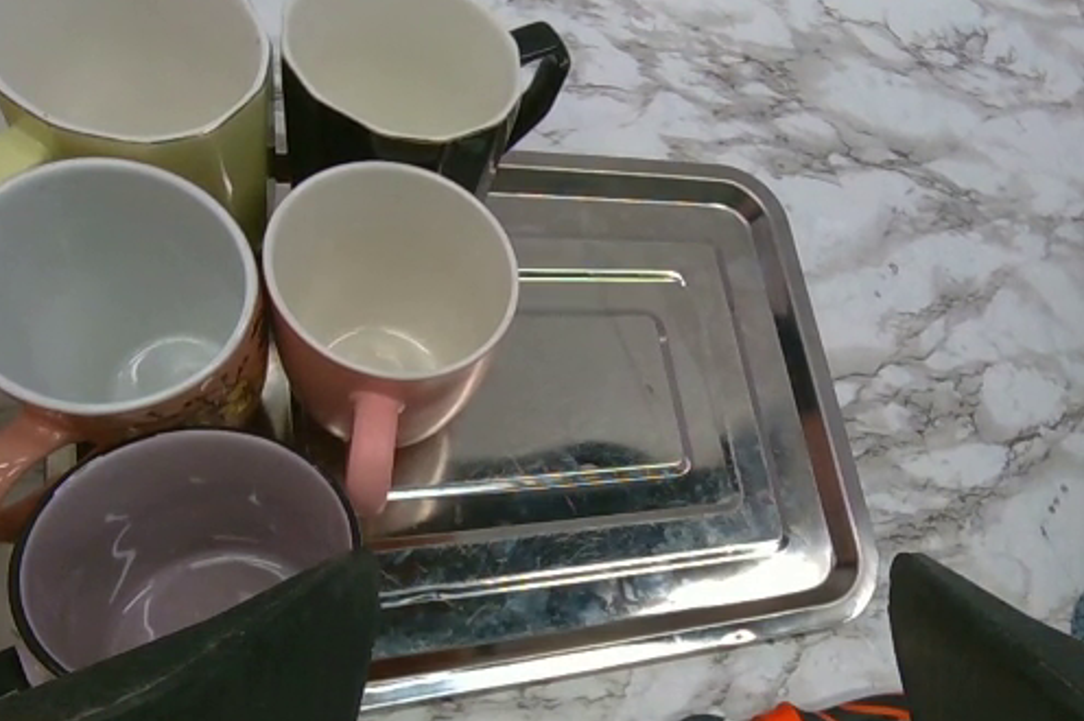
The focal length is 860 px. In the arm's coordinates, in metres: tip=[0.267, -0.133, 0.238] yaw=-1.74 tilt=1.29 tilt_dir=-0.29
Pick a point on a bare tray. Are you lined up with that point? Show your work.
Bare tray: at (818, 473)
Where the gripper would land if lowered vertically: (445, 713)
Offset right in the image ≈ 0.176 m
Offset up in the image ≈ 0.126 m
Image right, in the arm's axes = (cos(yaw), sin(yaw)) = (cos(-1.74), sin(-1.74)) = (-0.168, -0.986)
Image up, in the arm's axes = (-sin(yaw), cos(yaw)) = (0.986, -0.168)
Move = offset right × image right + offset up × image up = 0.176 × (-0.168, -0.986) + 0.126 × (0.986, -0.168) = (0.095, -0.195) m
Goal = tip + move = (0.267, -0.133) + (0.095, -0.195) = (0.362, -0.328) m
Distance to move = √(0.095² + (-0.195)²) = 0.217 m
Lined up (within 0.02 m)? 0.217 ≥ 0.02, so no
